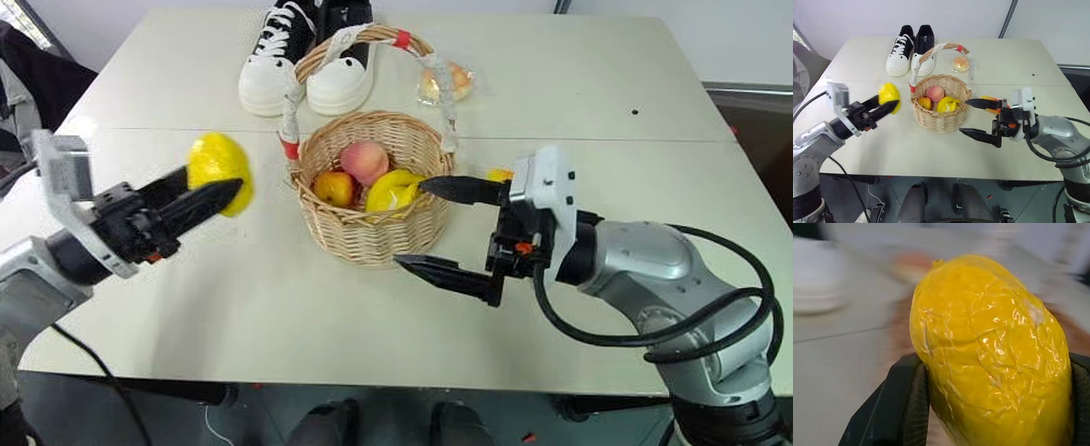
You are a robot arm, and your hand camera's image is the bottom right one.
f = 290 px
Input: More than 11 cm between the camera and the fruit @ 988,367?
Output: no
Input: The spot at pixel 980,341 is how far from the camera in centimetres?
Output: 7.6 cm
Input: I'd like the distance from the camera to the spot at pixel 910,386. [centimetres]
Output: 7.2 cm
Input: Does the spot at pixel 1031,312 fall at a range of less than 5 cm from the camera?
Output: no
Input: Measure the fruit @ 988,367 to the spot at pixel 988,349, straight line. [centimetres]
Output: 0.5 cm
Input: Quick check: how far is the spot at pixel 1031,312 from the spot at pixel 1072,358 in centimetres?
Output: 2.0 cm
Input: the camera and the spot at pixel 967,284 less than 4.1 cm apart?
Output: no
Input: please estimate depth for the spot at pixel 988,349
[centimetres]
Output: 7.6 cm
